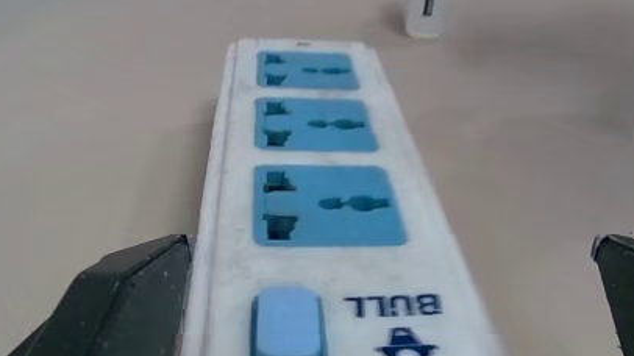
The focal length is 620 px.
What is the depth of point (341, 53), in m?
0.225
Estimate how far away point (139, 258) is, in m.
0.087
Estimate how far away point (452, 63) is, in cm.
29.9
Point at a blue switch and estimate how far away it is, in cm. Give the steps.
Position in the image: (289, 333)
Edge pixels: (252, 331), (324, 331)
Size in pixels = 324 - 252 = 72 px
True size ≈ 1.2 cm
Depth = focal length * true size / size in pixels = 620 * 1.2 / 72 = 10.3 cm
